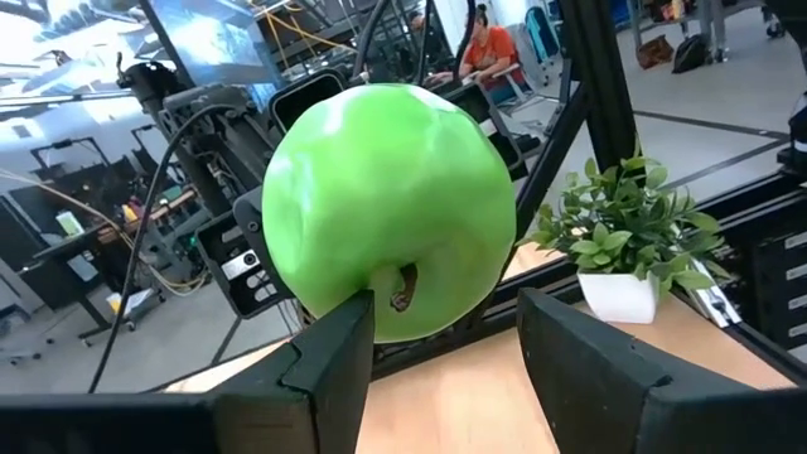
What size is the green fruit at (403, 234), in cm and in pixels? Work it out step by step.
Actual size ≈ 7.3 cm
Endpoints: (311, 107), (462, 315)
Apparent size = √((462 − 311)² + (315 − 107)²) = 257 px
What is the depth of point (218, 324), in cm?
296.8
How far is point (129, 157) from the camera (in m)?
4.335
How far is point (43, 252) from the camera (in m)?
3.565
